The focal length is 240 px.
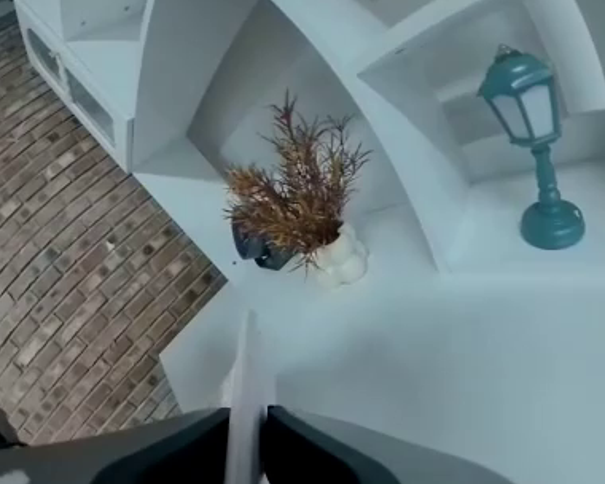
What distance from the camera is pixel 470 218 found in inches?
13.21

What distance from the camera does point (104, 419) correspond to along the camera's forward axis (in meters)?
0.535

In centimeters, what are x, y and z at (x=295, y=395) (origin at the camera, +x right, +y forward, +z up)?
(-0.3, 25.5, -18.5)

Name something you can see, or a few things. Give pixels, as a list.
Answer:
- calculator (245, 435)

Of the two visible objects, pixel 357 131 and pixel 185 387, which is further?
pixel 357 131

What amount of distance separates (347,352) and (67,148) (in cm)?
110.6

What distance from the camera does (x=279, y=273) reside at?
24.36 inches

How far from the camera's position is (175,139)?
0.773m

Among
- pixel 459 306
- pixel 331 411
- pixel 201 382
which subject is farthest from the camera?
pixel 201 382

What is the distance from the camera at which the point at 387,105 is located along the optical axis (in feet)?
0.818

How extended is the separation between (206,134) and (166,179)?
0.202 m

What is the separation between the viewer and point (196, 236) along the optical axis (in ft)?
2.552

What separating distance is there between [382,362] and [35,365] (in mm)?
1038

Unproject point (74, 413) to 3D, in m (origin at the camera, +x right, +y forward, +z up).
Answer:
(-0.806, 0.472, -0.579)

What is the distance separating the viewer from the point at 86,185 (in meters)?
0.675

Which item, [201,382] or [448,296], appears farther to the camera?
[201,382]

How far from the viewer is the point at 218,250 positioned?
2.691 feet

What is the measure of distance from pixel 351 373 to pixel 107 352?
862 millimetres
